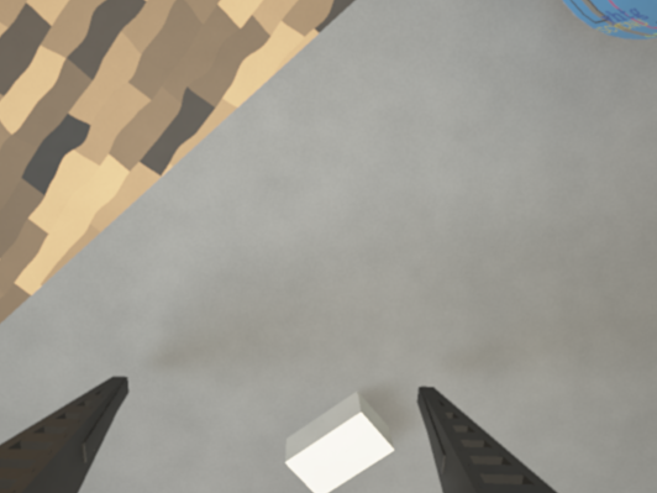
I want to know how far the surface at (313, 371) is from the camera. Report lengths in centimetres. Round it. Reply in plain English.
In camera coordinates, the surface at (313, 371) has a depth of 18 cm.
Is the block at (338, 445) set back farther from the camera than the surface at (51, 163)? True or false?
True
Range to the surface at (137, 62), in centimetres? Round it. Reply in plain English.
Looking through the camera, the surface at (137, 62) is about 15 cm away.
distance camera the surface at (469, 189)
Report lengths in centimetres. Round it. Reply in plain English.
Relative to the camera, the surface at (469, 189) sits at a depth of 16 cm.
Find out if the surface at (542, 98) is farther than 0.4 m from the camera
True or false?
False
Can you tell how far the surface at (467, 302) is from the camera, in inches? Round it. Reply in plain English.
The surface at (467, 302) appears at a camera distance of 7 in.
